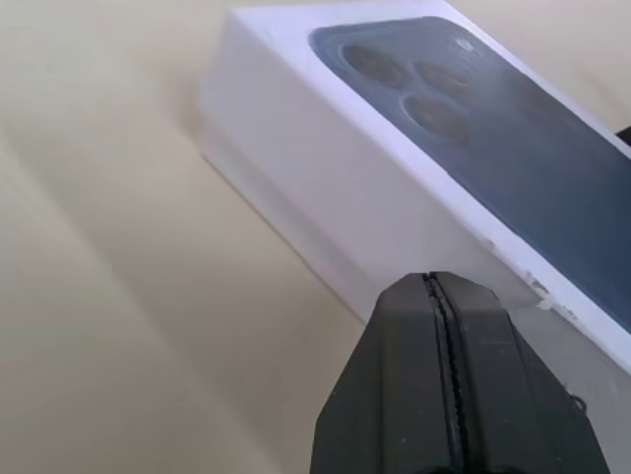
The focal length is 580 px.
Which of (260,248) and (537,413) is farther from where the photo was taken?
(260,248)

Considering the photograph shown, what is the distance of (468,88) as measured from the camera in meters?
0.136

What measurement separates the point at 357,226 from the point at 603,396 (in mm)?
52

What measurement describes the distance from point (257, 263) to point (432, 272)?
4.9cm

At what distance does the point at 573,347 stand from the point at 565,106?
0.098 metres

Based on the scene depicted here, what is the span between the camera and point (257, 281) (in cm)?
12.6

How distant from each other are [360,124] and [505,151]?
3.7 centimetres

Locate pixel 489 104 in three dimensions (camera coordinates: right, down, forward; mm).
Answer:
(42, -32, 136)

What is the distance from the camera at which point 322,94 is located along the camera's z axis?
0.346ft

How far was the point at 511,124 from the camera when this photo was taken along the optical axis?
13.4cm

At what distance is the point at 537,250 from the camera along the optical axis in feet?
0.314

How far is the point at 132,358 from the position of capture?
0.349 ft

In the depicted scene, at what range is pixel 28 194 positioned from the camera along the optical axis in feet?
0.392

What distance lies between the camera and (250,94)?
12.0 centimetres

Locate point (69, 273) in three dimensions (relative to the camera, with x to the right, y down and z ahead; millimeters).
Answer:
(-45, 7, 112)

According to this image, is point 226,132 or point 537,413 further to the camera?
point 226,132

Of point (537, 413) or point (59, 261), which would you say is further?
point (59, 261)

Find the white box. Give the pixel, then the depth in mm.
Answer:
(289, 212), 130 mm
